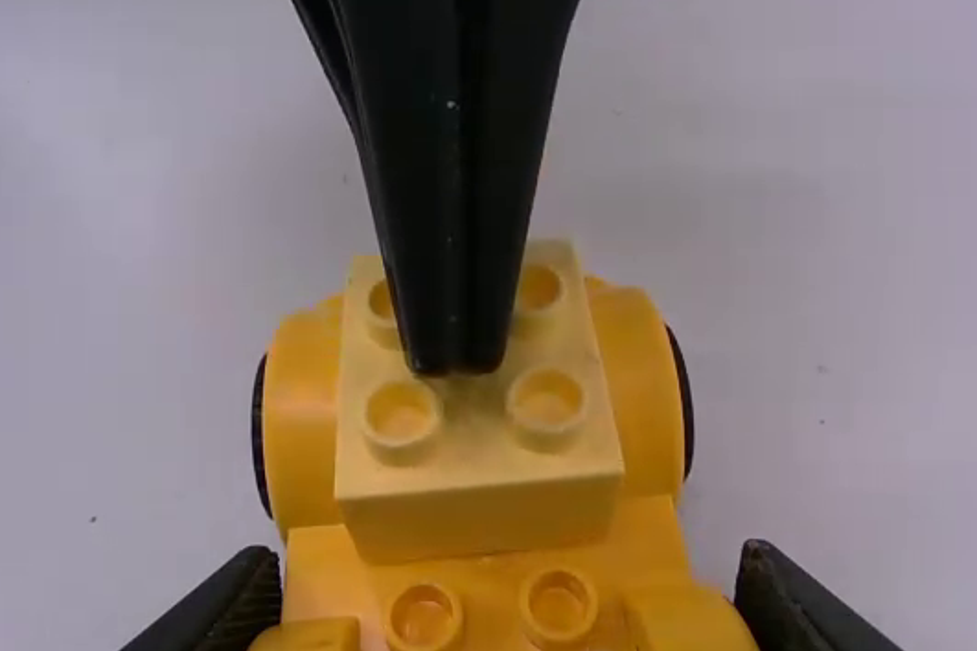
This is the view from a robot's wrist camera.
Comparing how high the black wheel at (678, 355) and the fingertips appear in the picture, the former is higher.
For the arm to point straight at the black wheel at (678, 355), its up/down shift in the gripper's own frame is 0.9 in up.
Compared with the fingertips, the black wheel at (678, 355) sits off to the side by 0.9 in to the right.
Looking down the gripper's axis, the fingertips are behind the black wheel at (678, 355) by 0.8 in.
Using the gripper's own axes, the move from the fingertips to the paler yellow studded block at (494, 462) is 0.1 in to the left, 1.1 in up and 0.4 in back.
